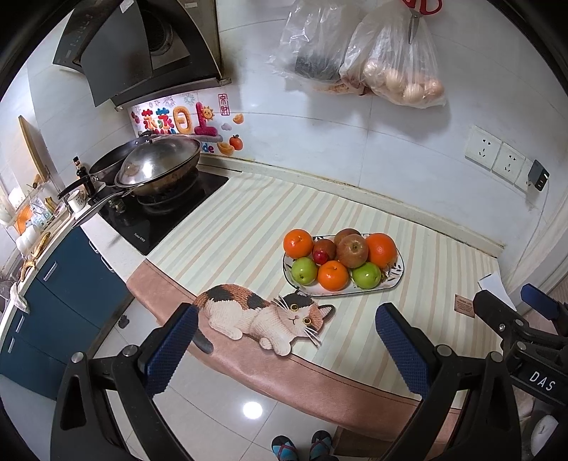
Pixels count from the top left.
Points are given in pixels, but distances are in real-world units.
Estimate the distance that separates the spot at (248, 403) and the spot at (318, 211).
0.986 meters

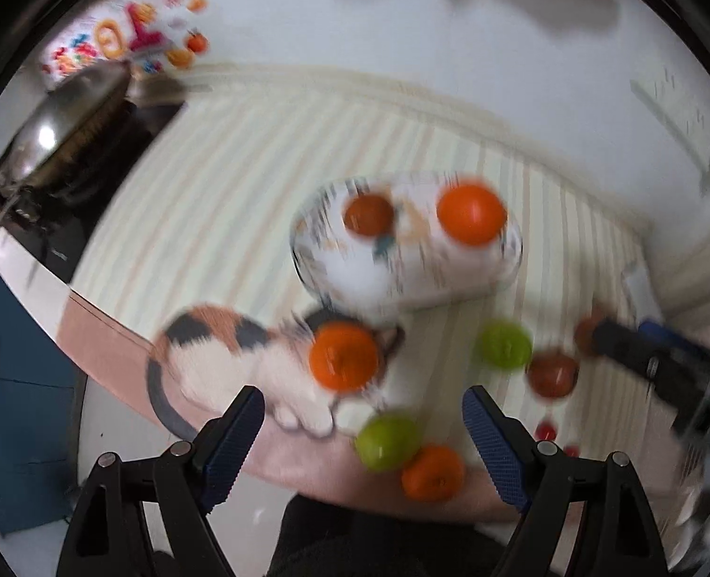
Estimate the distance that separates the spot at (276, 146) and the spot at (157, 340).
0.309 meters

